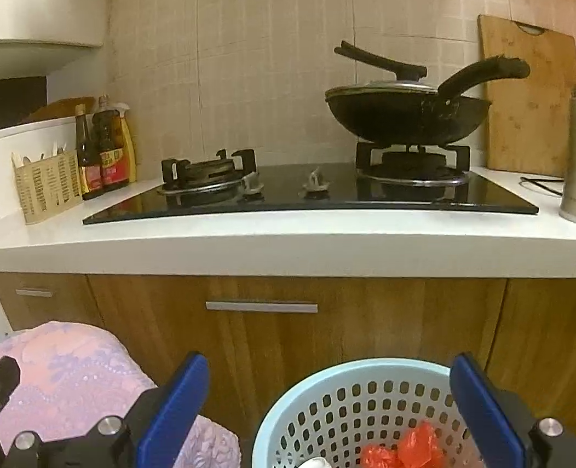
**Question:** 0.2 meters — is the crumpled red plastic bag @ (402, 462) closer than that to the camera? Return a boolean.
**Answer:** false

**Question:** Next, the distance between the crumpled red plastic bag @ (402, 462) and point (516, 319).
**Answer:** That's roughly 0.230 meters.

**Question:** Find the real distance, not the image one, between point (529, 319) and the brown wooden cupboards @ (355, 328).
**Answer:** Roughly 0.230 meters in a straight line.

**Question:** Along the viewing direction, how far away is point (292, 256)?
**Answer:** It's roughly 0.360 meters from the lens.

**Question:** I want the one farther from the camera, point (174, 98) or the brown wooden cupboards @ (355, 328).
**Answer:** Point (174, 98), I'd say.

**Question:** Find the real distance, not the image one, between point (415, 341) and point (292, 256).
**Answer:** Approximately 0.188 meters.

